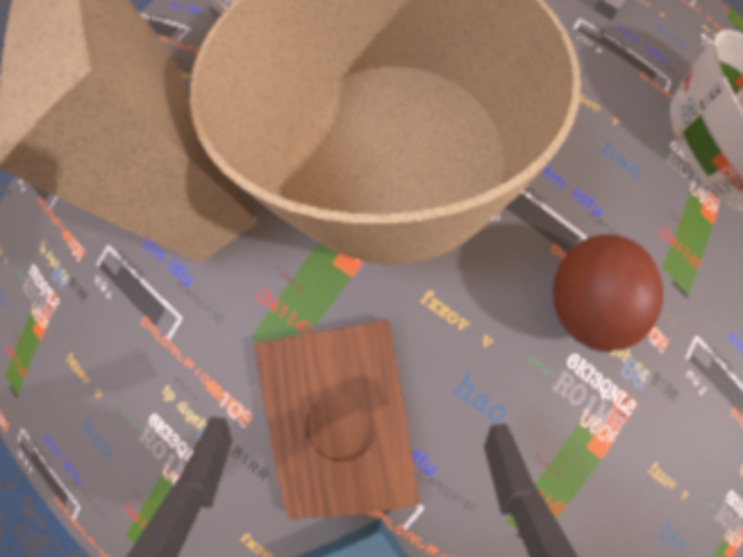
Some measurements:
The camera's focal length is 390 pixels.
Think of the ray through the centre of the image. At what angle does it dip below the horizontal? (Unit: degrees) 78
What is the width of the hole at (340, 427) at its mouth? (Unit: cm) 3.5
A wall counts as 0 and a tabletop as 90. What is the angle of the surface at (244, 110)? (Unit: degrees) 6
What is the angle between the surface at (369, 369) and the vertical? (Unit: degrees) 90
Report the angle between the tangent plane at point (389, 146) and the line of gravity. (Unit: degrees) 90
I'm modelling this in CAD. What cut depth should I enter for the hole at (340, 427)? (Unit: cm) 0.3
